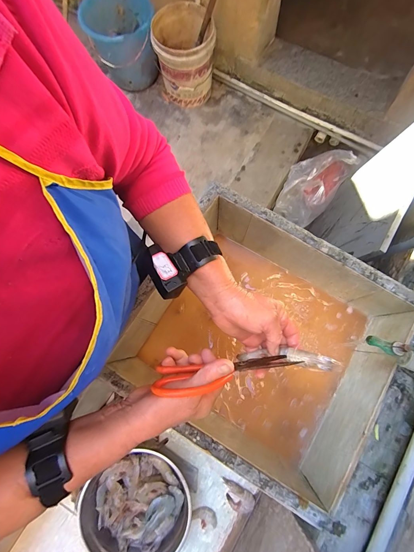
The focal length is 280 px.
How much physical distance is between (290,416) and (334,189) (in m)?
1.206

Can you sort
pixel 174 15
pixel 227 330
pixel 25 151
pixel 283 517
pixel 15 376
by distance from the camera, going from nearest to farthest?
pixel 25 151, pixel 15 376, pixel 227 330, pixel 283 517, pixel 174 15

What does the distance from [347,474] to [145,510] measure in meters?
0.421

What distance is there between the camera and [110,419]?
0.302 m

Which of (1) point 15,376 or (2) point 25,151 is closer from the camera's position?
(2) point 25,151

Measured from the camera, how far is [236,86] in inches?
63.56

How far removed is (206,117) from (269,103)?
358 millimetres

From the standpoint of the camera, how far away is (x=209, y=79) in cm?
152.1

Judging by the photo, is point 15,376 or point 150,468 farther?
point 150,468

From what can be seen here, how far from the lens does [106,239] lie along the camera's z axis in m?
0.257

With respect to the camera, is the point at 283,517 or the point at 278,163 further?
the point at 278,163

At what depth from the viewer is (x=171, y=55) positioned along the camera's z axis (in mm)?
1288

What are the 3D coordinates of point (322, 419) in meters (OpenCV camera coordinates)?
(0.260, 0.322, 0.618)

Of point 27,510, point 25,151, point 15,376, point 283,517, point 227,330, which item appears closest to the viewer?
point 25,151

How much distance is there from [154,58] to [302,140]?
34.31 inches

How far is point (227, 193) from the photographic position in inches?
23.09

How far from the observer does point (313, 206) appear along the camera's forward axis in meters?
1.435

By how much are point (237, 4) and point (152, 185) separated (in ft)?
4.786

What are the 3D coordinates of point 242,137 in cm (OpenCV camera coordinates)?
(20.1, -77.1, 156.2)

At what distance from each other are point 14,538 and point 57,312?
670mm

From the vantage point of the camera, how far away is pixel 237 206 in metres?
0.590

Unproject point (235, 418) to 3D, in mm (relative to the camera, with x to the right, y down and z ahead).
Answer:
(65, 324, 631)

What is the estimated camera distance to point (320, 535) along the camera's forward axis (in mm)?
459
